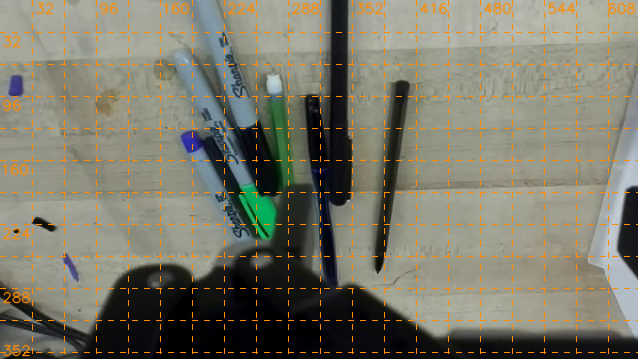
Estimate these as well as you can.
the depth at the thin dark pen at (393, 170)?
33.5cm
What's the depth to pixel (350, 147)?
32.5cm
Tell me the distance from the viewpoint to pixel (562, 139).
32.2cm
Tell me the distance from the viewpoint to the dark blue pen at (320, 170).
32.9cm
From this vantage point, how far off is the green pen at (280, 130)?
31.9cm
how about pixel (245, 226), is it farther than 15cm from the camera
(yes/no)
Yes
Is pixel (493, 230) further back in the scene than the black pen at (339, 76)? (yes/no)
Yes
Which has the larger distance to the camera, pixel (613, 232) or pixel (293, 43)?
Pixel (613, 232)
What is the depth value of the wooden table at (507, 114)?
31.5cm
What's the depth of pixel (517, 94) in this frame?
30.7cm
